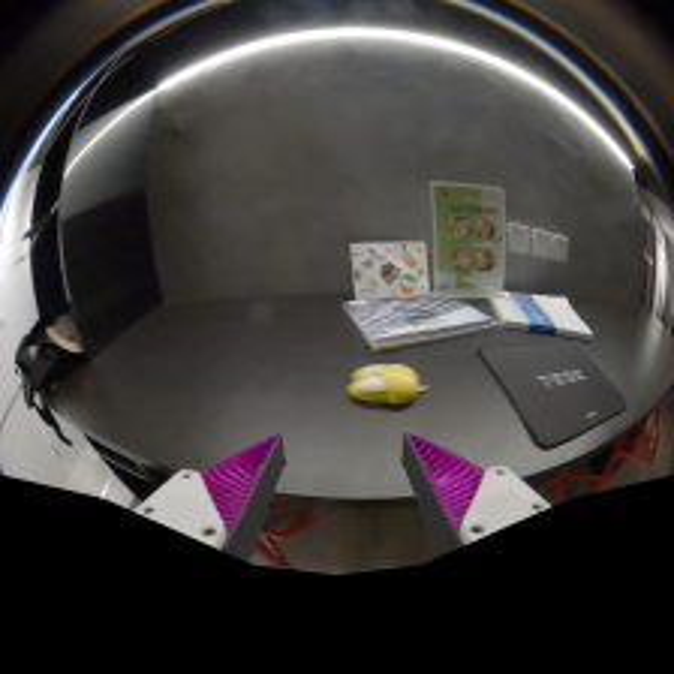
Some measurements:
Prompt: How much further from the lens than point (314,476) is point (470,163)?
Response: Approximately 30.3 cm.

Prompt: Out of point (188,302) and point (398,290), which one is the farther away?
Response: Point (188,302).

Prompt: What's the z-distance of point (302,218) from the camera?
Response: Approximately 67.8 cm.

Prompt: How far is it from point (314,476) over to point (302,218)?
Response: Approximately 64.5 cm.

